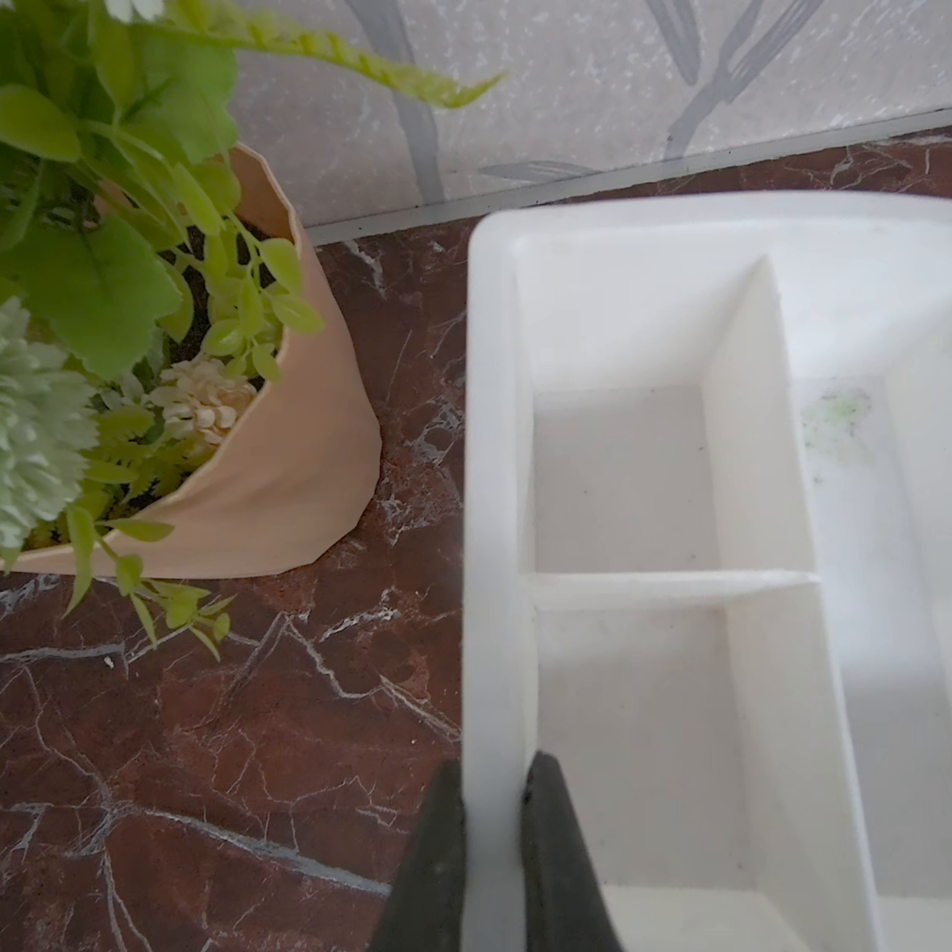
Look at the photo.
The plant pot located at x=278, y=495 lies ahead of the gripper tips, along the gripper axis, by 6 inches.
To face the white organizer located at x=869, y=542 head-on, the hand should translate 4 inches right and 0 inches up.
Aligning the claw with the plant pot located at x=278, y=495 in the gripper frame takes 4 inches left and 1 inch down.
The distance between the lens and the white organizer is 6 inches.
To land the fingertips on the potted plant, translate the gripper 4 inches left, 2 inches up and 2 inches forward.
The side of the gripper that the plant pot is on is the left.
